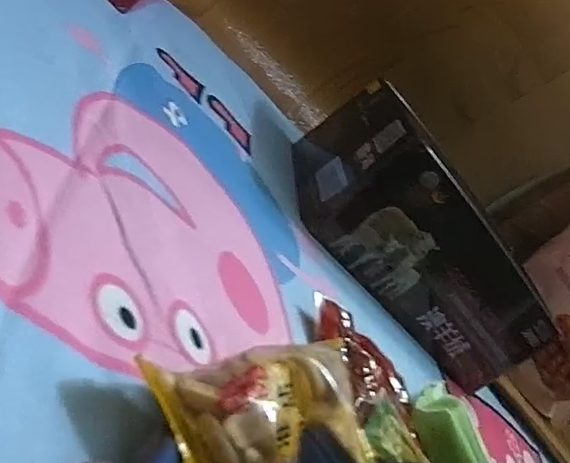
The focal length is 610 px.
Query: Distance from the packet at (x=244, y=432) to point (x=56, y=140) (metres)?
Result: roughly 0.122 metres
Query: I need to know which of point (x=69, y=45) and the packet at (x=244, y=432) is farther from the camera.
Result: point (x=69, y=45)
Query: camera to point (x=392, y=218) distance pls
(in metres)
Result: roughly 0.347 metres
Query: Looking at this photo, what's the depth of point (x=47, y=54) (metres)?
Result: roughly 0.229 metres
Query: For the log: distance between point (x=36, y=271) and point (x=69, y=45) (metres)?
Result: roughly 0.134 metres
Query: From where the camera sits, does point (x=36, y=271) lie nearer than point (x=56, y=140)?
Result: yep
